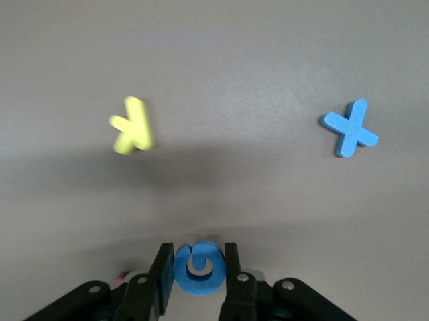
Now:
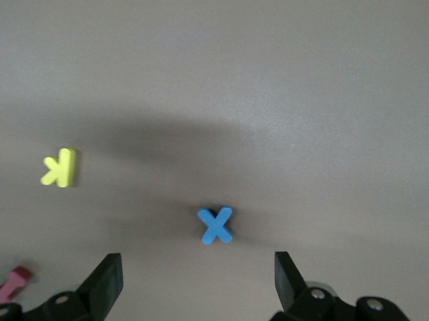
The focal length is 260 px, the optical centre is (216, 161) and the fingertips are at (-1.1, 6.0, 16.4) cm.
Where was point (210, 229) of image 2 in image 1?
[346, 135]
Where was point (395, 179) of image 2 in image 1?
out of view
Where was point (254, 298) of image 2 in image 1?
out of view
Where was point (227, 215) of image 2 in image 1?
[363, 109]
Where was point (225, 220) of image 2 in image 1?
[362, 117]
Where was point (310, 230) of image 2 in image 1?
out of view
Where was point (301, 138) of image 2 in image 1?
out of view
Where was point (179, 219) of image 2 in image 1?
[298, 140]
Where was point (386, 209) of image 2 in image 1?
out of view
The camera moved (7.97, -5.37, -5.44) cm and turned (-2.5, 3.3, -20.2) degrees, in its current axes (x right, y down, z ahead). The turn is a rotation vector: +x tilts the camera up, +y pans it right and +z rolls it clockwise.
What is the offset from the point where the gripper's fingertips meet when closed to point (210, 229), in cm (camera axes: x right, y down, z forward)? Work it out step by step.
In image 1: (346, 135)
Lens distortion: small
With the camera's turn undone = (346, 135) rotated by (2.5, -3.3, 20.2) degrees = (331, 167)
Parallax in x = 331 - 210 = 121 px
Pixels from centre = 331 - 216 = 115 px
Depth = (focal length · move right - pixels from centre · move ahead) / parallax = (260 · 7.97 - 115 · (-5.44)) / 121 = (2072.2 - (-625.6)) / 121 = 2697.8 / 121 = 22.3 cm
Right of the camera = (x - centre x) · depth / focal length = (210 - 216) · 22.3 / 260 = -0.5 cm
Down from the camera = (y - centre y) · depth / focal length = (229 - 161) · 22.3 / 260 = 5.8 cm
Offset = (right, down, depth) - fingertips = (-0.5, 5.8, 22.3) - (-1.1, 6.0, 16.4) = (0.6, -0.2, 5.9) cm
Would closing now pinch that exact spot? no
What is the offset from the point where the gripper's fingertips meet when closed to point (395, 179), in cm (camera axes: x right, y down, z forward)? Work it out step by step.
In image 1: out of view, so can't triangulate
Depth ≈ 22.1 cm
Right of the camera ≈ 15.4 cm
Down from the camera ≈ 1.6 cm
Offset = (right, down, depth) - fingertips = (15.4, 1.6, 22.1) - (-1.1, 6.0, 16.4) = (16.5, -4.4, 5.7) cm
Would closing now pinch that exact spot? no
